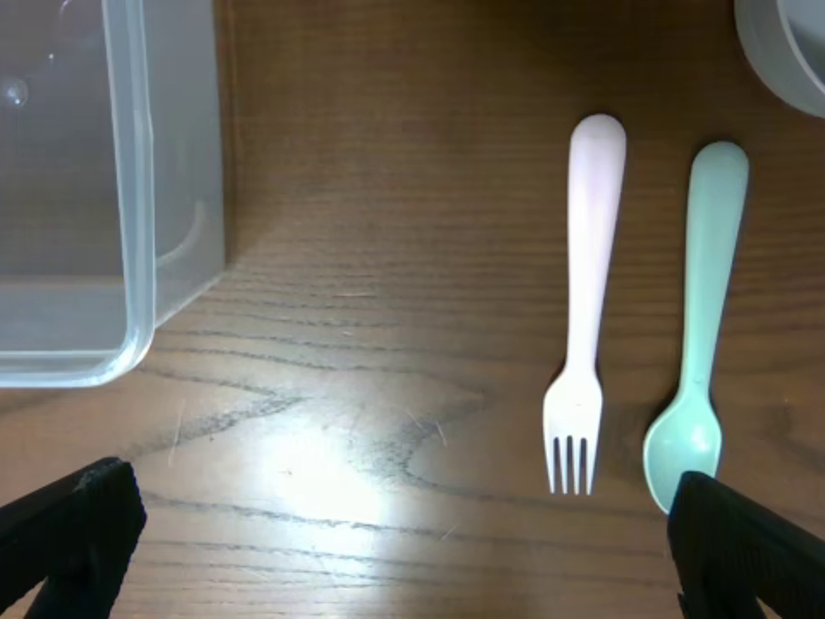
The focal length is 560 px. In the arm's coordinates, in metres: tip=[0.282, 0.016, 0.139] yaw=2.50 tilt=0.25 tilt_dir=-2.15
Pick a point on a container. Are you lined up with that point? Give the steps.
Container: at (36, 157)
Where the gripper would land: (404, 325)
Error right in the image ≈ -0.157 m
Error up in the image ≈ 0.071 m
Image right, in the arm's axes = (cos(yaw), sin(yaw)) = (cos(2.50), sin(2.50)) = (-0.801, 0.598)
Image up, in the arm's axes = (-sin(yaw), cos(yaw)) = (-0.598, -0.801)
Move = error right × image right + error up × image up = -0.157 × (-0.801, 0.598) + 0.071 × (-0.598, -0.801) = (0.083, -0.151) m
New position = tip + move = (0.282, 0.016) + (0.083, -0.151) = (0.365, -0.135) m
Length of the move = √(0.083² + (-0.151)²) = 0.172 m
Lined up (within 0.02 m)? 0.172 ≥ 0.02, so no
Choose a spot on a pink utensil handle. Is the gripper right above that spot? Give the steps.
Pink utensil handle: at (598, 140)
Where the gripper would land: (404, 325)
Error right in the image ≈ 0.076 m
Error up in the image ≈ 0.077 m
Image right, in the arm's axes = (cos(yaw), sin(yaw)) = (cos(2.50), sin(2.50)) = (-0.801, 0.598)
Image up, in the arm's axes = (-sin(yaw), cos(yaw)) = (-0.598, -0.801)
Move = error right × image right + error up × image up = 0.076 × (-0.801, 0.598) + 0.077 × (-0.598, -0.801) = (-0.107, -0.016) m
New position = tip + move = (0.282, 0.016) + (-0.107, -0.016) = (0.175, 0.000) m
Length of the move = √((-0.107)² + (-0.016)²) = 0.108 m
Lined up (within 0.02 m)? 0.108 ≥ 0.02, so no
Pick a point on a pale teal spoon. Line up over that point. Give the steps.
Pale teal spoon: at (683, 446)
Where the gripper would land: (404, 325)
Error right in the image ≈ 0.124 m
Error up in the image ≈ -0.052 m
Image right, in the arm's axes = (cos(yaw), sin(yaw)) = (cos(2.50), sin(2.50)) = (-0.801, 0.598)
Image up, in the arm's axes = (-sin(yaw), cos(yaw)) = (-0.598, -0.801)
Move = error right × image right + error up × image up = 0.124 × (-0.801, 0.598) + (-0.052) × (-0.598, -0.801) = (-0.068, 0.116) m
New position = tip + move = (0.282, 0.016) + (-0.068, 0.116) = (0.214, 0.132) m
Length of the move = √((-0.068)² + 0.116²) = 0.134 m
Lined up already (within 0.02 m)? 0.134 ≥ 0.02, so no
